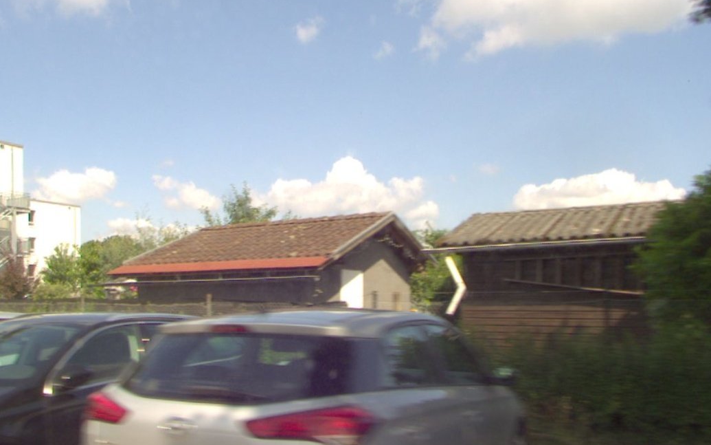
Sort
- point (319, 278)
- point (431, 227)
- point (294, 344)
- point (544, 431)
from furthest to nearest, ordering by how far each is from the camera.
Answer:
point (431, 227) → point (319, 278) → point (544, 431) → point (294, 344)

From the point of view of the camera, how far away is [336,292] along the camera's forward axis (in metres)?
12.8

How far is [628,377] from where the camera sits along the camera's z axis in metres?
7.88

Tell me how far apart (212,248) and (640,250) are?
8.36 m

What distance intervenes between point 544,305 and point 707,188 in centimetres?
231

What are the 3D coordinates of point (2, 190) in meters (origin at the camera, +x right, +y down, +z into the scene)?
(-24.15, -2.18, 44.48)

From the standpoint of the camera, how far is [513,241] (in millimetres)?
10873

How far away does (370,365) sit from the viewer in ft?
10.4

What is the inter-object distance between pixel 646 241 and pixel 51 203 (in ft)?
238

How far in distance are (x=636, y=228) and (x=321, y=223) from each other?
261 inches

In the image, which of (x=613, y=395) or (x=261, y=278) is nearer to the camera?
(x=613, y=395)

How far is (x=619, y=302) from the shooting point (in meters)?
8.56

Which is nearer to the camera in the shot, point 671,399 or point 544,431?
point 671,399

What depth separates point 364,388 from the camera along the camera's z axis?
292 cm

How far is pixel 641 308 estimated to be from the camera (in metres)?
10.1

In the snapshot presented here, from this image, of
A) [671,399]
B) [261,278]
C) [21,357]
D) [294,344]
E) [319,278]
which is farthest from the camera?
[261,278]

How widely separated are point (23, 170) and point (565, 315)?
44594mm

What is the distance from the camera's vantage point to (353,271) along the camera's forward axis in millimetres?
13452

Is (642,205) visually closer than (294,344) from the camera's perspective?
No

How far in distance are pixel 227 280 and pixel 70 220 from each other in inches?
2700

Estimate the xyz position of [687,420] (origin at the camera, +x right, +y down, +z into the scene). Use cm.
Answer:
(351, 204, 737)

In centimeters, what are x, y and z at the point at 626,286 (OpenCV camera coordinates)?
(392, 93, 1027)

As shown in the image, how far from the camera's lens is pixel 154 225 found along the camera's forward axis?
19.6m
